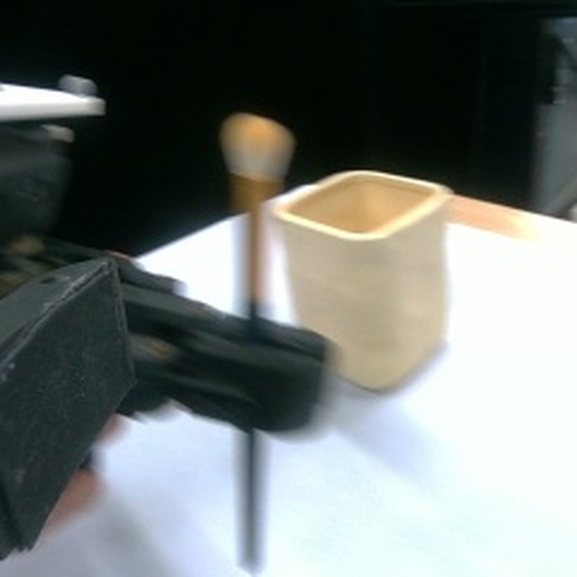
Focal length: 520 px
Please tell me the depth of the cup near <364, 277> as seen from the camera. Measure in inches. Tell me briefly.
The camera is separated from the cup near <364, 277> by 10.9 in.
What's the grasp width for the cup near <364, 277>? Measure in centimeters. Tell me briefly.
Side to side, the width of the cup near <364, 277> is about 9.5 cm.
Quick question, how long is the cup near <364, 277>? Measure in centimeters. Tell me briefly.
The true length of the cup near <364, 277>, not its pixel size, is 13.6 cm.
